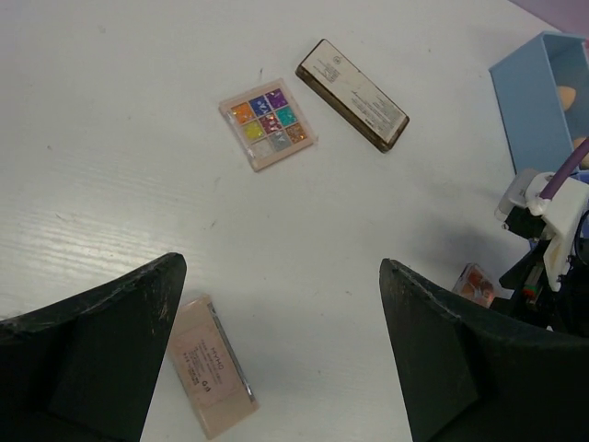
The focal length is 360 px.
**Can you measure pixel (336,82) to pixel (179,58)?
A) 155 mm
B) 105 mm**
A

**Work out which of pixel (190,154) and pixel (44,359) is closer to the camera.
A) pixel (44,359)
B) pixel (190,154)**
A

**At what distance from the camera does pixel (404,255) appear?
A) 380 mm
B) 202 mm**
A

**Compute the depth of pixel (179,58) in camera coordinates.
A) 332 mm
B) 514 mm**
A

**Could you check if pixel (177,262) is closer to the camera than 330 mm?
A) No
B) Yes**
B

